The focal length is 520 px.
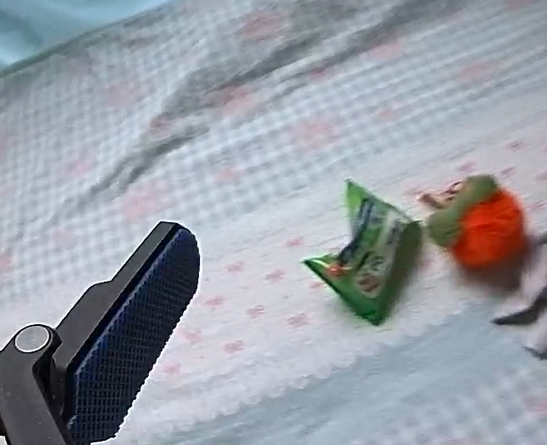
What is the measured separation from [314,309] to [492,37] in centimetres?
39.2

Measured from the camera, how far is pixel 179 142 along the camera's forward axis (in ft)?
1.91

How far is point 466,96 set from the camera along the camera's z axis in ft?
1.76

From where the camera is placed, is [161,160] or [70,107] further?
[70,107]

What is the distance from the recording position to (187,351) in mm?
459

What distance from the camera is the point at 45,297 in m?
0.52

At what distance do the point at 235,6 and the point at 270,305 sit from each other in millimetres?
373

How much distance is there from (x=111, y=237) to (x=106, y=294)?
46.3cm

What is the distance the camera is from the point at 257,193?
20.91 inches

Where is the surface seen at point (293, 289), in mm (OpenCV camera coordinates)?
(15, 60, 471)

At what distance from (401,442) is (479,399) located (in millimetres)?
71

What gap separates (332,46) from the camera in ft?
1.97

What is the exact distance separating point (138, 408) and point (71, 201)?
245mm

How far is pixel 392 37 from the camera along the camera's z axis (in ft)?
1.95

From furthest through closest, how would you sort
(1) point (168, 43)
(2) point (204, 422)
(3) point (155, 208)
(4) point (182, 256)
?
(1) point (168, 43) → (3) point (155, 208) → (2) point (204, 422) → (4) point (182, 256)

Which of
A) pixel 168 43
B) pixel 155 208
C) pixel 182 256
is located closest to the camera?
pixel 182 256

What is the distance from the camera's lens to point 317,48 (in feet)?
1.97

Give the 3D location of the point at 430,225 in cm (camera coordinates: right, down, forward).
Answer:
(13.3, 0.4, 43.8)

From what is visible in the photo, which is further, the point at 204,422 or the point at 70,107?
the point at 70,107

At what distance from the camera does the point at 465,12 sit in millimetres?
591

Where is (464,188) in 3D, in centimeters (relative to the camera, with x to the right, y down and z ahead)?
(16.2, -2.7, 42.9)

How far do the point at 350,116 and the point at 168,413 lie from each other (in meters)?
0.36

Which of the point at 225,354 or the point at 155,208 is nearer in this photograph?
the point at 225,354
